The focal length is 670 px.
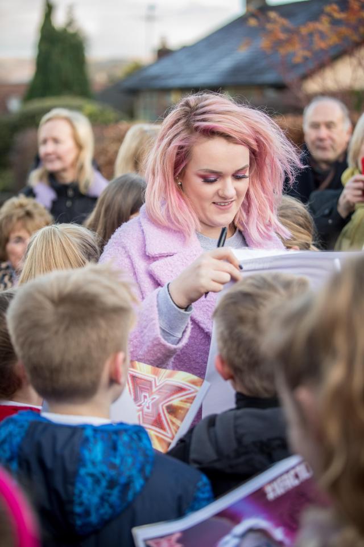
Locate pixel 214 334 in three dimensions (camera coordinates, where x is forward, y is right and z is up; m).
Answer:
(2.11, 0.10, -0.19)

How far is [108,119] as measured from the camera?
18.7m

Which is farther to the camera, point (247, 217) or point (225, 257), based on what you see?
point (247, 217)

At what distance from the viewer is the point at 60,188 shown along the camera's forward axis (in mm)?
5938

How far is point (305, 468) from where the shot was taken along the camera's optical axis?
5.09 feet

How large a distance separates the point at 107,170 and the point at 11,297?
303 inches

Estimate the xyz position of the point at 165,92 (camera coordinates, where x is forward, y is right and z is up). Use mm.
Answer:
(28125, -702, 7556)

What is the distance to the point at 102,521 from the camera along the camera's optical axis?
1614 mm

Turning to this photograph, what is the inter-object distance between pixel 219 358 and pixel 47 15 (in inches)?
1493

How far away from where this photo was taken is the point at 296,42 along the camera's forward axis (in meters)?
10.6

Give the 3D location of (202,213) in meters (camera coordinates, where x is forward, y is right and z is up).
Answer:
(2.68, 0.08, 0.24)

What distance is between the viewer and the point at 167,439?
202 cm

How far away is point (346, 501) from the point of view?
1141mm

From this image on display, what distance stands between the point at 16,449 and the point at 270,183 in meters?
1.66

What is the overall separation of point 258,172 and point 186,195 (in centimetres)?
36

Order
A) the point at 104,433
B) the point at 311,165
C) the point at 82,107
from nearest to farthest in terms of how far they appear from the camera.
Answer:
the point at 104,433
the point at 311,165
the point at 82,107

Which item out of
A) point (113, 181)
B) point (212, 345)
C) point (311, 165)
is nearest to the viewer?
point (212, 345)

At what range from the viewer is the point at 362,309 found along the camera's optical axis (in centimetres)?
112

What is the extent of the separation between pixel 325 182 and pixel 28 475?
14.3ft

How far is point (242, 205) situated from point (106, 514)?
5.14ft

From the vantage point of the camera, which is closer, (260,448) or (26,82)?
(260,448)

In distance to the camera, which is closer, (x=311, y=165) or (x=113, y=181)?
(x=113, y=181)

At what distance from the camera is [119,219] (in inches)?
157
